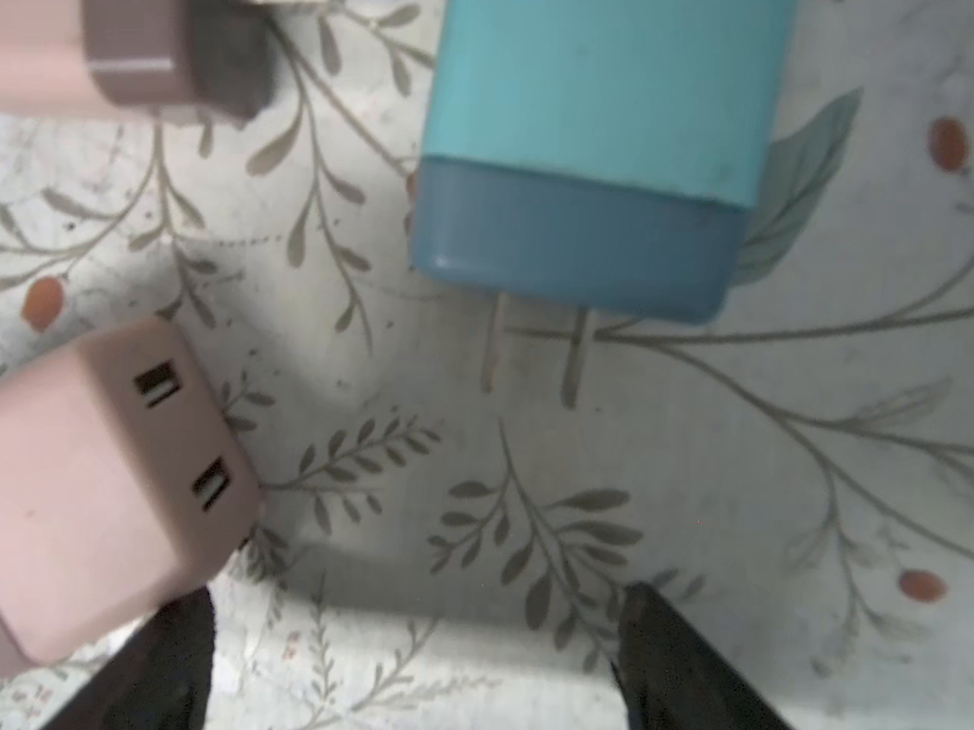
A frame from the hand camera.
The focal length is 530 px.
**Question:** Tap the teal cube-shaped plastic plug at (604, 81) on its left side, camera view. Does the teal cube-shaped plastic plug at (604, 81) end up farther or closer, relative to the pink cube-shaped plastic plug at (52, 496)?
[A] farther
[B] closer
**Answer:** A

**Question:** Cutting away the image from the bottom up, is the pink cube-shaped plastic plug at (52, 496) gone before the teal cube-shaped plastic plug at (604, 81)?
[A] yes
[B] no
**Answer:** A

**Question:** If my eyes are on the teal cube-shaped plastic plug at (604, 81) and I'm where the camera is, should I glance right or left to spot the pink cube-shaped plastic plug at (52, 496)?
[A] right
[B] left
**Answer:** B

